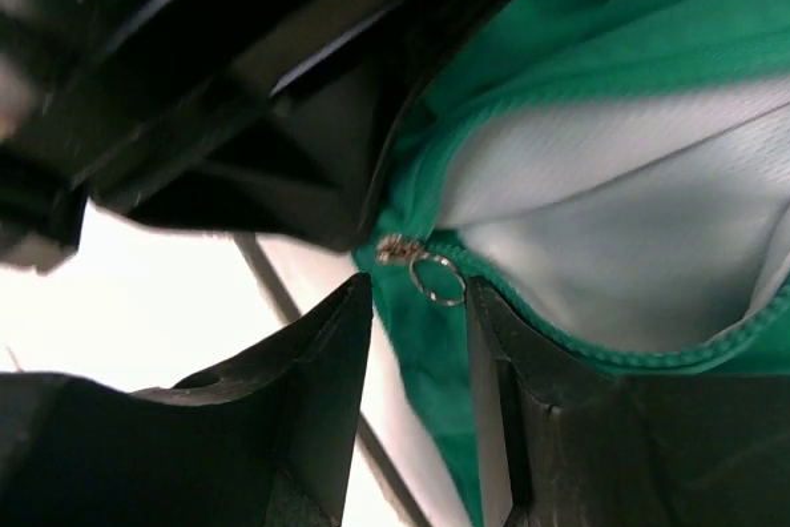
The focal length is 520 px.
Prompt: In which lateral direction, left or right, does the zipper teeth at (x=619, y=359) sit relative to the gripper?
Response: right

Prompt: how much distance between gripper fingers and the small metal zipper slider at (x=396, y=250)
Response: 0.017 meters

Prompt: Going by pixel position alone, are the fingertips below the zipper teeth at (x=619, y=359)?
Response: no

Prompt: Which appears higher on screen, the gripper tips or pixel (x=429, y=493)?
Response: the gripper tips

